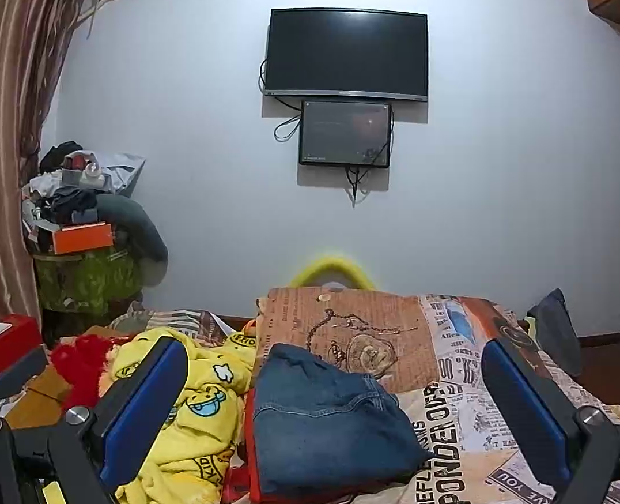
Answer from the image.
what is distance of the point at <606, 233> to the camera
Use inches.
58.6 inches

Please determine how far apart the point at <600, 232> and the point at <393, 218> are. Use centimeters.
124.4 centimeters

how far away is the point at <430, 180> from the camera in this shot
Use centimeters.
154.2 centimeters

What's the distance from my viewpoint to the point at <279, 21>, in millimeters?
1383 millimeters

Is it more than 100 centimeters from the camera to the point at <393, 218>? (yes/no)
Yes

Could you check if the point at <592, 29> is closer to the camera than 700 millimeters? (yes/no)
No

